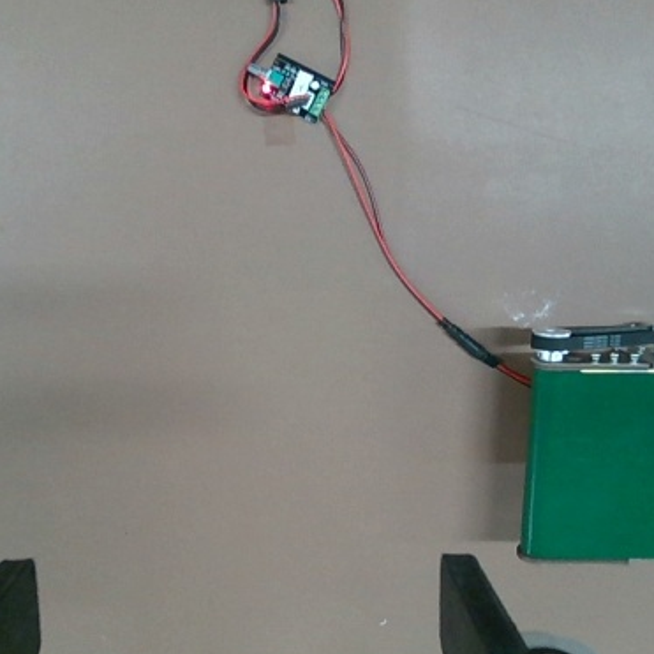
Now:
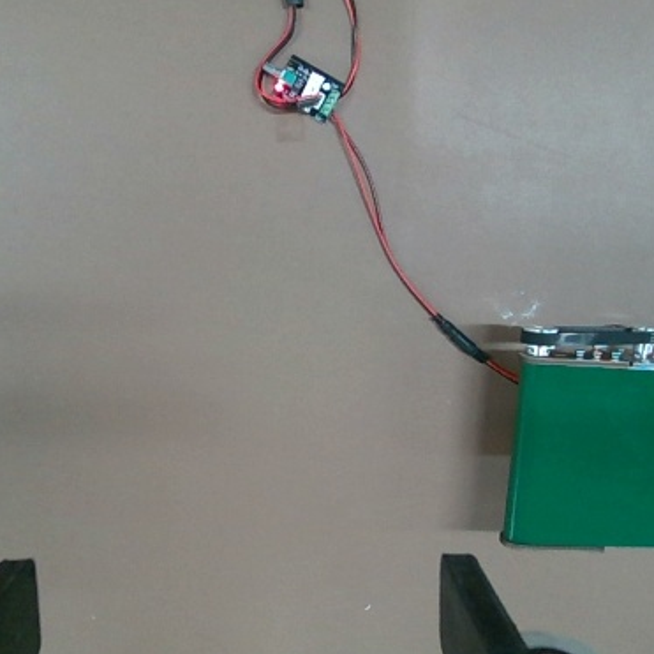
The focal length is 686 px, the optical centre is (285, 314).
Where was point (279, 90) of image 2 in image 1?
[266, 92]
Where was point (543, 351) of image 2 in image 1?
[556, 356]
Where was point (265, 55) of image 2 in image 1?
[249, 55]
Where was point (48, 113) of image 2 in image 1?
[29, 128]
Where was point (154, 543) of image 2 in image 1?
[161, 562]
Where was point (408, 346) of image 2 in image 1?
[413, 352]
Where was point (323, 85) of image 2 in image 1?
[312, 84]
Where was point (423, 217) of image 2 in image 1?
[425, 217]
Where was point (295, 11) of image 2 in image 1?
[278, 7]
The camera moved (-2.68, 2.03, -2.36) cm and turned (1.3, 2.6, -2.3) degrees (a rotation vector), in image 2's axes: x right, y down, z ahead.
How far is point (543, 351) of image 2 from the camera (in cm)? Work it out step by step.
Same point in image 1: (556, 356)
Lens distortion: small
Without the rotation = (556, 356) rotated by (-1.3, -2.6, 2.3) degrees = (519, 381)
Shift in y = 381 - 351 = 30 px
Pixels from centre = 381 - 314 = 67 px
Depth = (focal length · move down - pixels from centre · move ahead) / shift = (686 · 2.03 - 67 · (-2.36)) / 30 = (1392.58 - (-158.12)) / 30 = 1550.7 / 30 = 51.7 cm
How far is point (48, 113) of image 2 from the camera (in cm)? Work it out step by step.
Same point in image 1: (29, 128)
Lens distortion: small
Without the rotation = (29, 128) rotated by (-1.3, -2.6, 2.3) degrees = (2, 131)
Shift in x = 2 - 48 = -46 px
Pixels from centre = 2 - 285 = -283 px
Depth = (focal length · move right - pixels from centre · move ahead) / shift = (686 · (-2.68) - (-283) · (-2.36)) / (-46) = (-1838.48 - 667.88) / (-46) = -2506.36 / (-46) = 54.5 cm
